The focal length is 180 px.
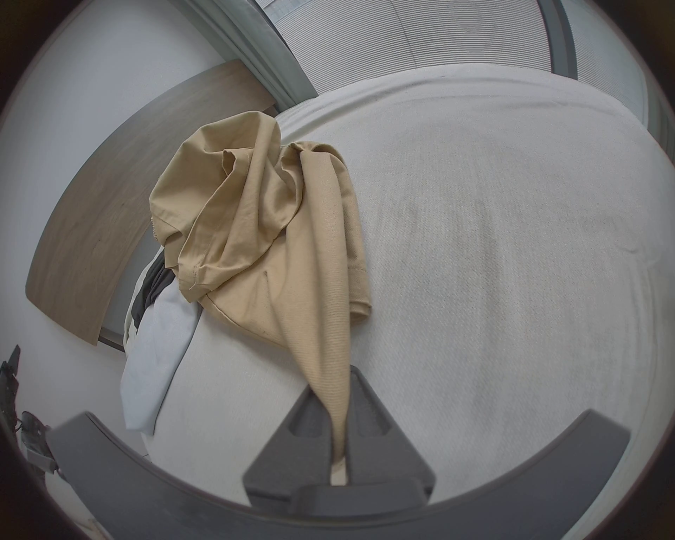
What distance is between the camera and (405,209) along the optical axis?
0.454 ft

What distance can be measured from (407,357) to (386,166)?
180mm

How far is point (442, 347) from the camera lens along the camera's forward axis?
85 millimetres

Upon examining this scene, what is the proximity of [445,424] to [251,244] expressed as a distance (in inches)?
6.77

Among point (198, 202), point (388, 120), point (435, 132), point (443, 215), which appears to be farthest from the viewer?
point (388, 120)

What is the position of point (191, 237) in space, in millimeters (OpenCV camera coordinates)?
(-126, -29, 130)

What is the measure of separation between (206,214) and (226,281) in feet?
0.20

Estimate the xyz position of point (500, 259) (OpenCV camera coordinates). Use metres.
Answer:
(0.101, -0.007, 0.088)

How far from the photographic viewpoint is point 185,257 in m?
0.13

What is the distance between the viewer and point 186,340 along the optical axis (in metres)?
0.18

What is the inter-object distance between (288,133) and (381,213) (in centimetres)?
44.0

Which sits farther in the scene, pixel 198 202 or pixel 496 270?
pixel 198 202

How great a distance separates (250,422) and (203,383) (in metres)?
0.08

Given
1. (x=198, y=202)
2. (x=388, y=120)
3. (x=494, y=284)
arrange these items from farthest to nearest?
(x=388, y=120) > (x=198, y=202) > (x=494, y=284)

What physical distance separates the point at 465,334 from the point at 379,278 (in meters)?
0.06

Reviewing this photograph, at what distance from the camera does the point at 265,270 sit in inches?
5.26

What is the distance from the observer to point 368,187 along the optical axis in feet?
0.56

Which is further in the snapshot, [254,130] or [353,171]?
[353,171]

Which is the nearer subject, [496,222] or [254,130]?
[496,222]

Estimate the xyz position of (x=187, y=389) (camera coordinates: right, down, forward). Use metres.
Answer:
(-0.169, 0.134, 0.146)

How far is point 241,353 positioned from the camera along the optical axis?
0.14 m

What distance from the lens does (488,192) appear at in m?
0.11

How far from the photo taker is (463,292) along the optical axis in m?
0.09
